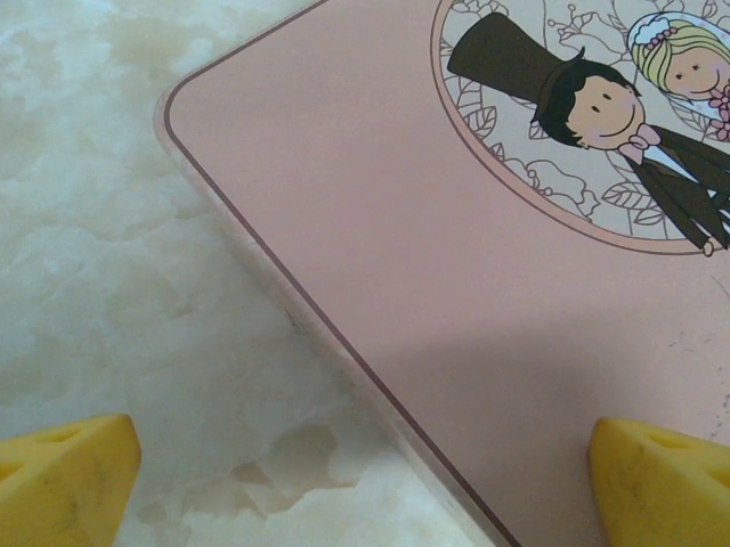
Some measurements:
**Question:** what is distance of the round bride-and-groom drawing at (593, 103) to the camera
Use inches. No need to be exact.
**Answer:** 5 in, roughly.

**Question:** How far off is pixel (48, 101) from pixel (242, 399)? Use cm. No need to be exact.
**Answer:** ~18 cm

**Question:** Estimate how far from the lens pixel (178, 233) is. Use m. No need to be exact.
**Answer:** 0.20 m or so.

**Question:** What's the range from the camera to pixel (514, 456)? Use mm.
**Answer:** Maybe 99 mm.

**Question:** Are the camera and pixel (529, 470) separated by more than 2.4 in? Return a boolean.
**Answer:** true

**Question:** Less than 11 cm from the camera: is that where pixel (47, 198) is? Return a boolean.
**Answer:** false

